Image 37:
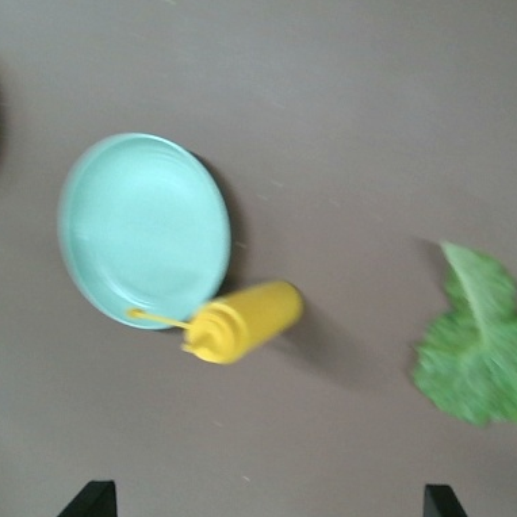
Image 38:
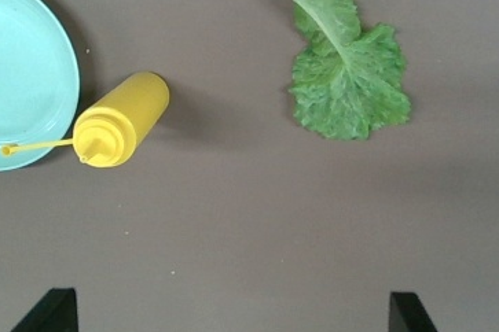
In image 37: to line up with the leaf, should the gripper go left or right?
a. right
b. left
a
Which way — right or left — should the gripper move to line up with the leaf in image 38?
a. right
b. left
a
